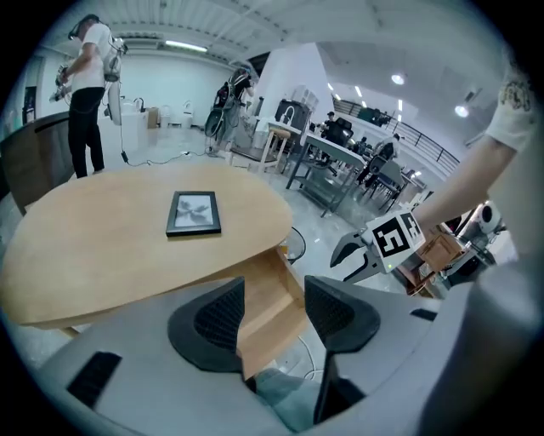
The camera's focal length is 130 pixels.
the depth at the point at (320,194)?

161.8 centimetres

Of the point at (392,224) and the drawer @ (268,290), which one is farther from the camera?

The drawer @ (268,290)

I need the actual distance from the point at (169,197) to the drawer @ (268,290), not the on-screen one.

37.0 centimetres

Need to know how much deeper the point at (196,128) is than the point at (169,197).

349.5 centimetres

In this image, which is closer: the point at (307,180) or the point at (244,152)?

The point at (244,152)

